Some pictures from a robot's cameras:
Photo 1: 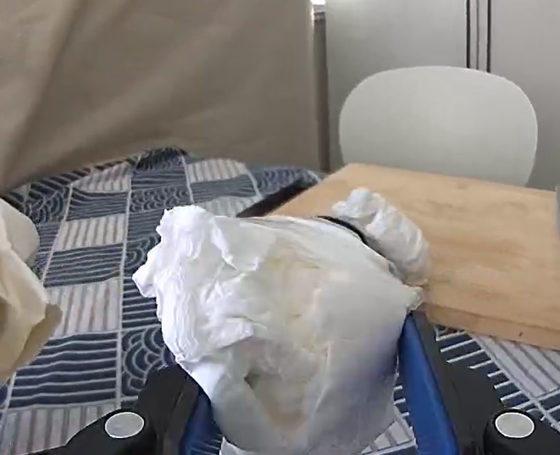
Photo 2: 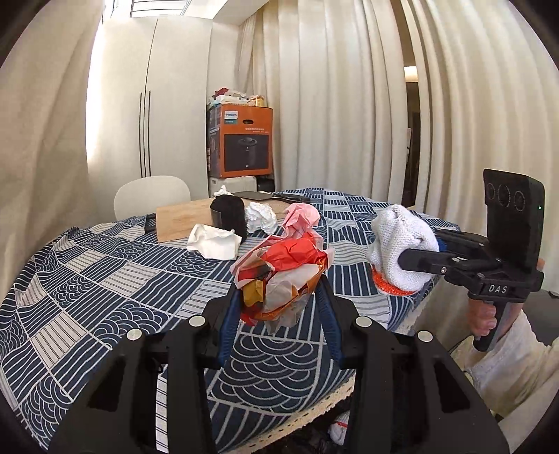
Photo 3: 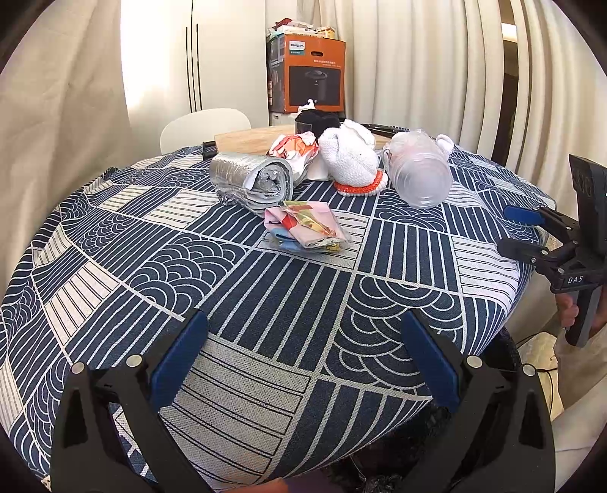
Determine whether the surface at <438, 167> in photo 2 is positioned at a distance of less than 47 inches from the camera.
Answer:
Yes
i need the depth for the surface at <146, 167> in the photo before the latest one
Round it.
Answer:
The depth is 49 inches.
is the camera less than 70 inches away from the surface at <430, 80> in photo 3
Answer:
Yes
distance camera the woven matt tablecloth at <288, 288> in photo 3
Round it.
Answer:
Depth: 5 inches.
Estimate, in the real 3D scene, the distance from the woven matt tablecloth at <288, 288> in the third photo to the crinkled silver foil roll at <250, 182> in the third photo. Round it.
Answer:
Around 3 inches.
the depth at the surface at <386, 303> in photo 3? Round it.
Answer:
Maybe 5 inches.
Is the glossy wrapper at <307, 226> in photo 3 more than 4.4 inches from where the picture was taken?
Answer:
Yes
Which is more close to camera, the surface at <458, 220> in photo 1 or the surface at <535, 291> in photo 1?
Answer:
That would be the surface at <535, 291> in photo 1.
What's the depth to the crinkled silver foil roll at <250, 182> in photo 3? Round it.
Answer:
The depth is 6 inches.
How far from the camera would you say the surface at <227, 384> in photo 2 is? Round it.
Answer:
5 inches or so.
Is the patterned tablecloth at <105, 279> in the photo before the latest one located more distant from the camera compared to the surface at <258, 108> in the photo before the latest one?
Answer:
No
